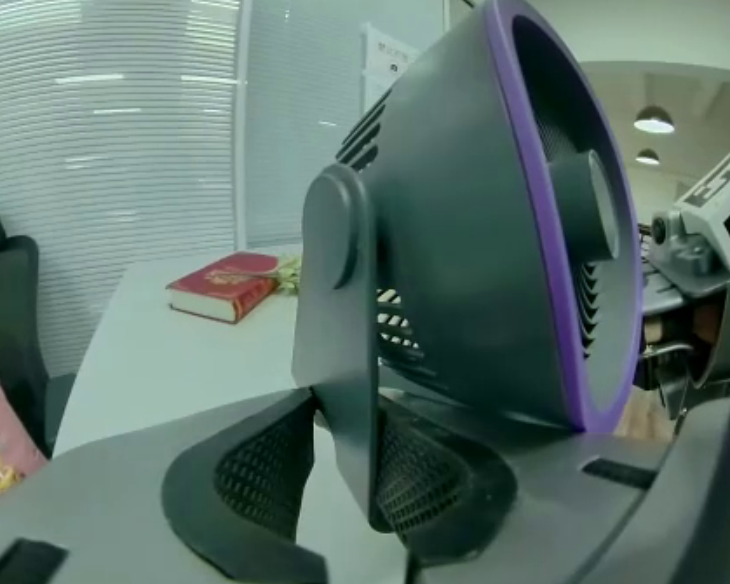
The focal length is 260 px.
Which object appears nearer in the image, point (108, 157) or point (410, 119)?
point (410, 119)

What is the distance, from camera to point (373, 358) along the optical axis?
0.079 m

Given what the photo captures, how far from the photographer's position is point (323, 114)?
0.911 meters

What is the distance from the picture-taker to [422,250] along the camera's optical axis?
0.068 m

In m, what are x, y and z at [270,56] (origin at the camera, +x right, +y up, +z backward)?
(-0.321, 0.849, -0.697)

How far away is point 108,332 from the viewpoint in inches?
13.81

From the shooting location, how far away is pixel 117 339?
0.341 meters

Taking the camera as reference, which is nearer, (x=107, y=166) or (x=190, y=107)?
(x=107, y=166)

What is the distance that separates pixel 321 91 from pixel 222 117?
42.0 centimetres

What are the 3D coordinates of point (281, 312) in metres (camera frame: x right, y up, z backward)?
(-0.164, -0.043, -0.502)

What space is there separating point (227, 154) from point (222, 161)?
0.031 metres

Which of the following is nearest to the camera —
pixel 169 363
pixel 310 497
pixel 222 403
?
pixel 310 497

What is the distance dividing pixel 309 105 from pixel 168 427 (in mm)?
1120

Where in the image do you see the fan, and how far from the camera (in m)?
[490,218], 0.051 m

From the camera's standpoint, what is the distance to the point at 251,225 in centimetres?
90.5

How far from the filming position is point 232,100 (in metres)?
0.684

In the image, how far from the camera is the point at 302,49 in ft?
2.458

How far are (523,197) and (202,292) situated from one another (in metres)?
0.518
